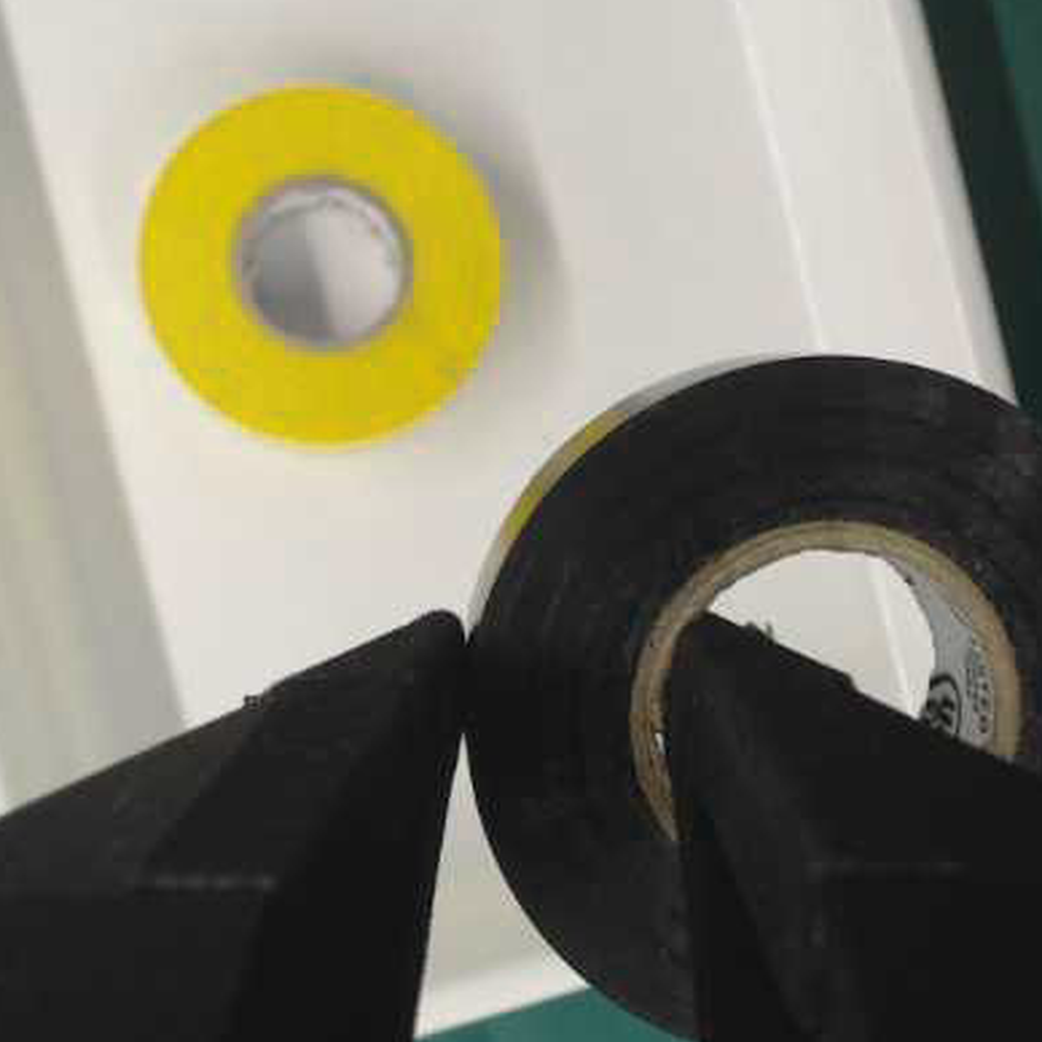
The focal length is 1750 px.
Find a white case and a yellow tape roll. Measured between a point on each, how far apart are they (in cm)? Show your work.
White case: at (49, 476), depth: about 36.3 cm
Yellow tape roll: at (320, 264), depth: about 36.7 cm
Difference across the image: about 7.2 cm
Depth difference = 36.7 - 36.3 = 0.4 cm
Straight-line distance = sqrt(difference across the image^2 + depth difference^2) = sqrt(7.2^2 + 0.4^2) = 7.2 cm
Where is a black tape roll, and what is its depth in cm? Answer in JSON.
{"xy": [562, 661], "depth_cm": 15.0}
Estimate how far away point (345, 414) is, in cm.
35.9
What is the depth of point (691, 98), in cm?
39.0
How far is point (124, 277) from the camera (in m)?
0.369
